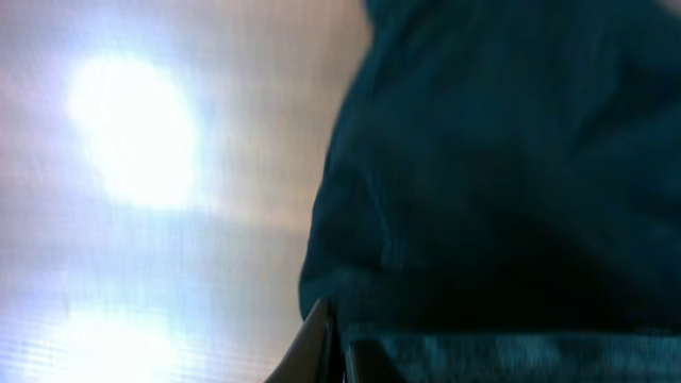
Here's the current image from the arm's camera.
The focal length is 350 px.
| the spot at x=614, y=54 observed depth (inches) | 12.4 |
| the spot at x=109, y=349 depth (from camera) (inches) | 12.2 |
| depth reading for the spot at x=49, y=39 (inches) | 11.5 |
